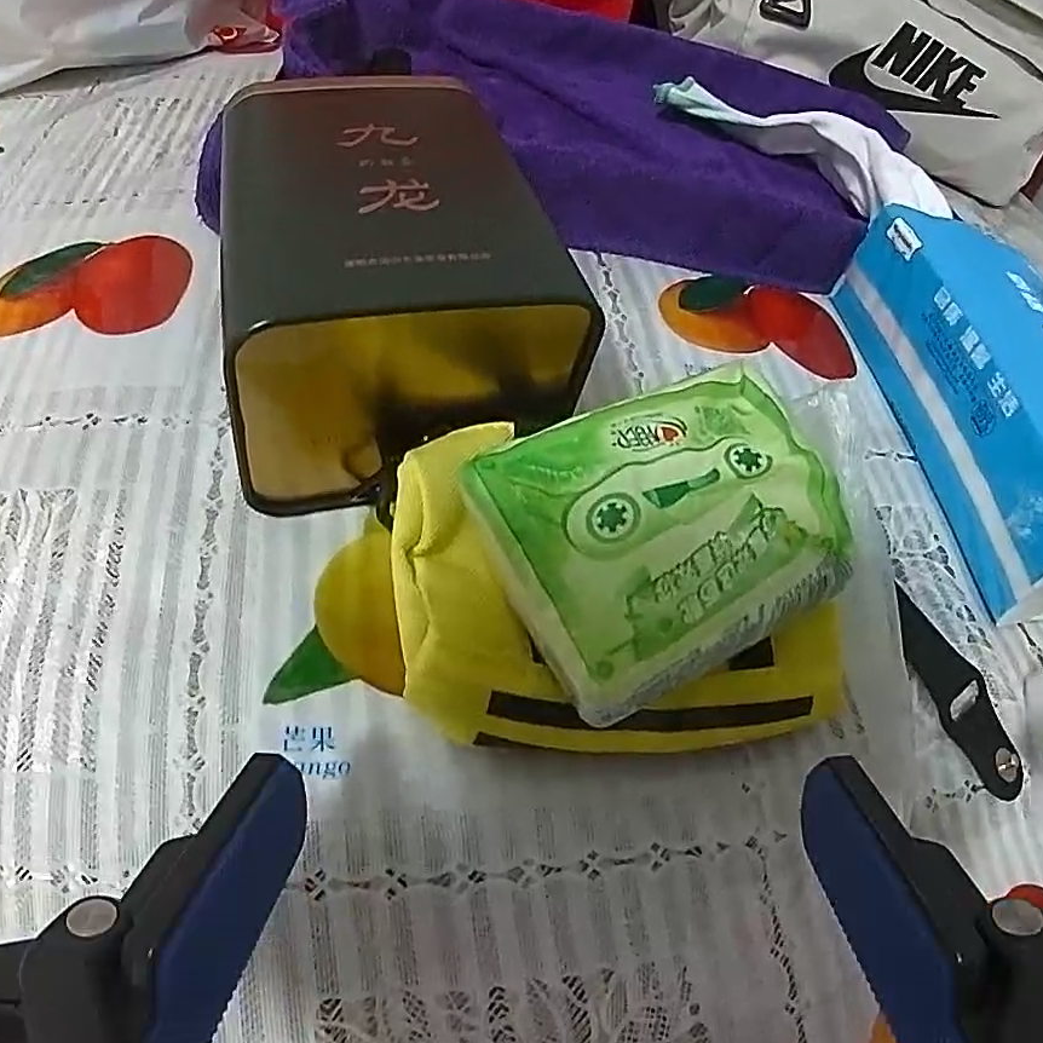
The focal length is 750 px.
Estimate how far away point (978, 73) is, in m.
0.371
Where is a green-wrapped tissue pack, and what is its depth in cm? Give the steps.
Pixel: (657, 531)
Edge pixels: (598, 410), (737, 651)
Apparent span = sqrt((737 - 598)**2 + (651 - 410)**2) = 278 px
Actual span ~ 5.3 cm
Depth = focal length * actual span / apparent span = 750 * 5.3 / 278 = 14.3 cm
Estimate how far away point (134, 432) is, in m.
0.175
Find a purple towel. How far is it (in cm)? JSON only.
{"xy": [629, 177], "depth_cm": 23.9}
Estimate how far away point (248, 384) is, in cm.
13.5
